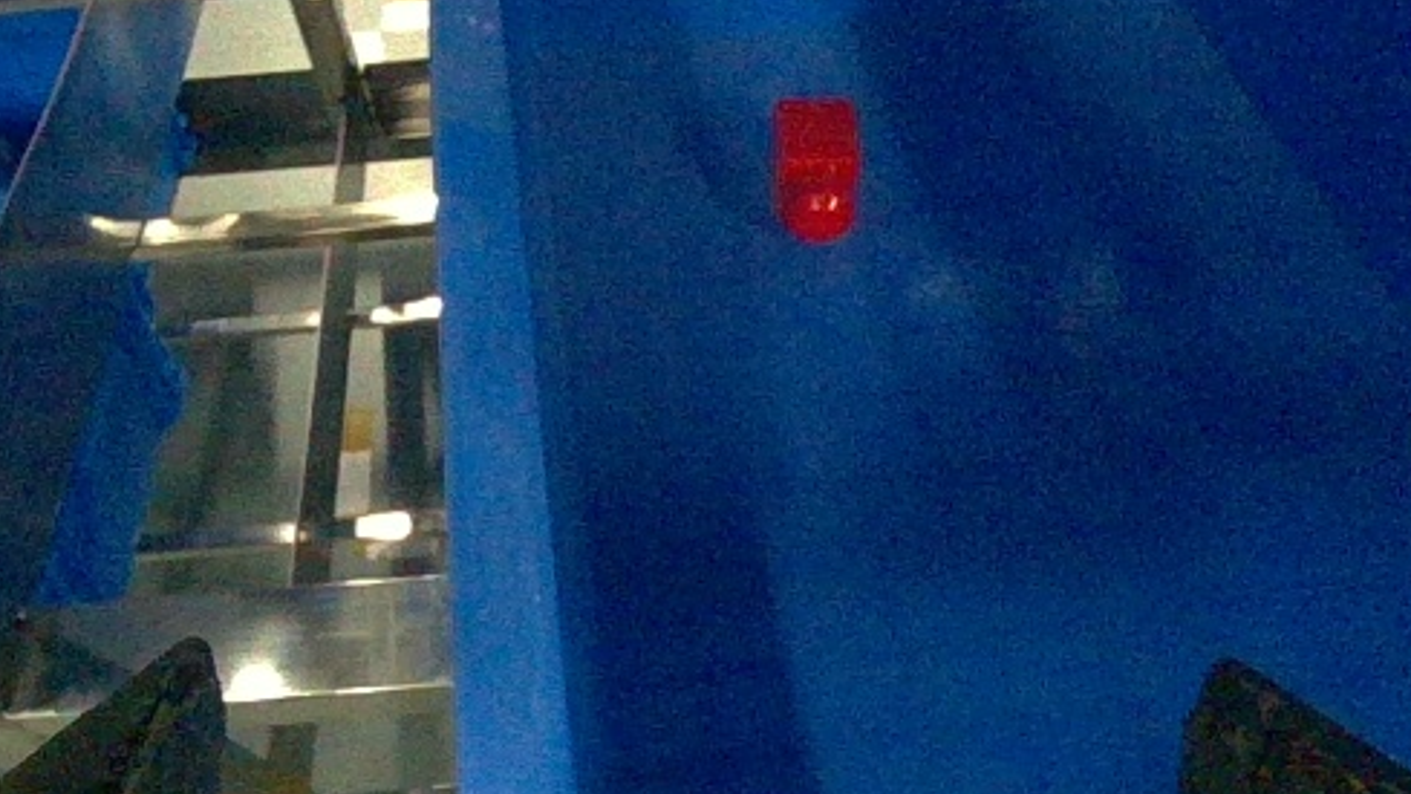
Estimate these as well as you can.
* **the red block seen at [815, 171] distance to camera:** 18 inches
